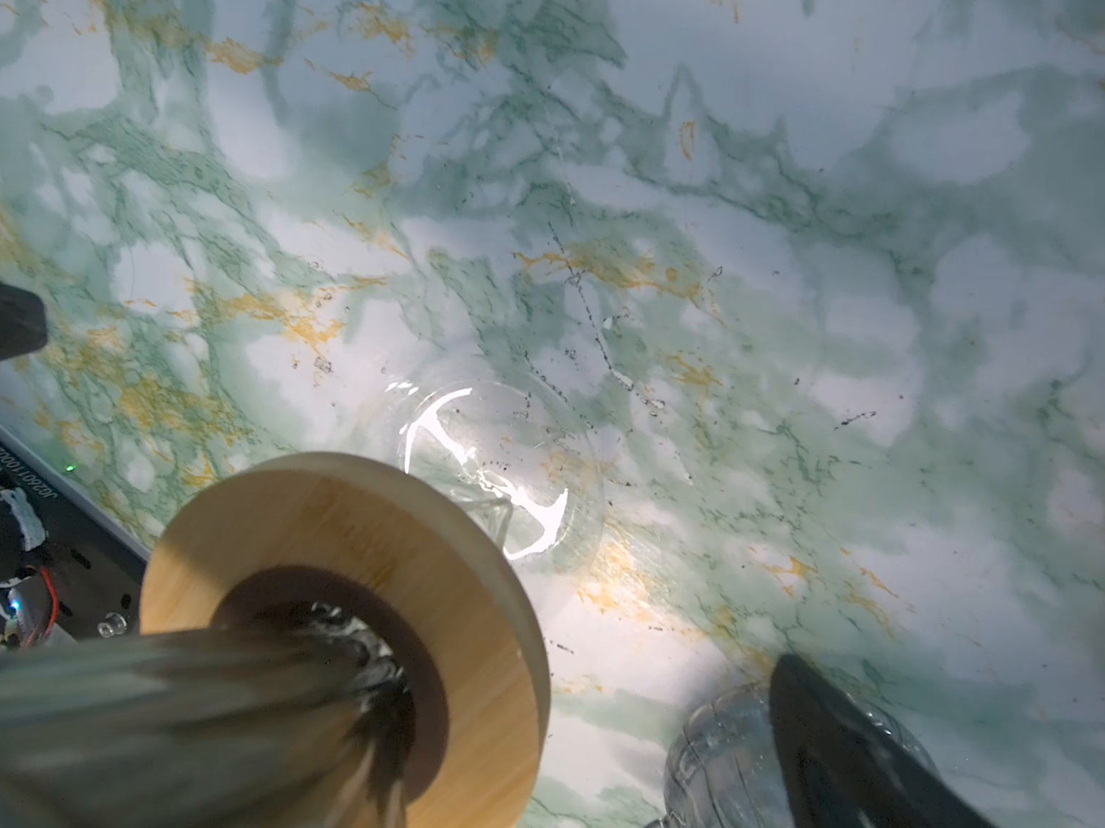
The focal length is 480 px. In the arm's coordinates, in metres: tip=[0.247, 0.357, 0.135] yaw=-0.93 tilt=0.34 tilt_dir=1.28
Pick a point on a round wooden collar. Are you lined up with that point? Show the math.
Round wooden collar: at (322, 526)
Where the gripper would land: (534, 676)
Offset right in the picture ≈ -0.045 m
Offset up in the picture ≈ 0.026 m
Picture right, in the arm's axes = (cos(yaw), sin(yaw)) = (cos(-0.93), sin(-0.93)) = (0.598, -0.802)
Picture up, in the arm's axes = (-sin(yaw), cos(yaw)) = (0.802, 0.598)
Move = offset right * picture right + offset up * picture up = -0.045 * (0.598, -0.802) + 0.026 * (0.802, 0.598) = (-0.006, 0.052) m
New position = tip + move = (0.247, 0.357) + (-0.006, 0.052) = (0.241, 0.409) m
Distance to move = sqrt((-0.006)^2 + 0.052^2) = 0.052 m
Lined up (within 0.02 m)? 0.052 >= 0.02, so no
